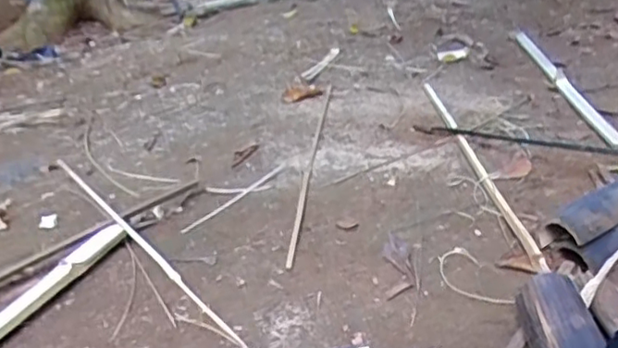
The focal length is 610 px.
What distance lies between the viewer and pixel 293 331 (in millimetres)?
942

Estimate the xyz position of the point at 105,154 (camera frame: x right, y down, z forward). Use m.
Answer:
(-0.568, -0.056, 1.696)

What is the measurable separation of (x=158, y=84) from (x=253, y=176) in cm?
100.9

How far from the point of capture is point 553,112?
158.8cm

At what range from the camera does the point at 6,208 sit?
1.417 metres

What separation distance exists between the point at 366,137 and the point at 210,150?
41.0cm

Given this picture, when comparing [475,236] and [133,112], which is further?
[133,112]

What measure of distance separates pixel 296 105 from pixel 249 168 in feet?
1.322

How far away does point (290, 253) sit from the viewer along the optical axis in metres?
1.116

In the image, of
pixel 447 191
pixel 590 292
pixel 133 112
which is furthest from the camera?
pixel 133 112

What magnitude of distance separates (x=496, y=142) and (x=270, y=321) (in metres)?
0.749

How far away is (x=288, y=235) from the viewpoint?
3.920 ft

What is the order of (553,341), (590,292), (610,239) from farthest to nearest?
(610,239) → (590,292) → (553,341)

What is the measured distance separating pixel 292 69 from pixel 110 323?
1.281 metres

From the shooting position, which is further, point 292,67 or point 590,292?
point 292,67

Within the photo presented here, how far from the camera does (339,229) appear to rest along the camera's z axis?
1.180m

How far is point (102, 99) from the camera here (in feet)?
7.244

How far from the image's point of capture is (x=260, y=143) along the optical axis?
5.166 ft

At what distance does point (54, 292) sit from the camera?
1.043 m

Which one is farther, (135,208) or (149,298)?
(135,208)

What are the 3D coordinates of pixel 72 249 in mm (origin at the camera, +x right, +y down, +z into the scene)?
(-443, 141, 1136)

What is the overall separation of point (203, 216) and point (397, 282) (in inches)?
18.05

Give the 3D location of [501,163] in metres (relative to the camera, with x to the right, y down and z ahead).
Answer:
(0.425, -0.023, 1.336)
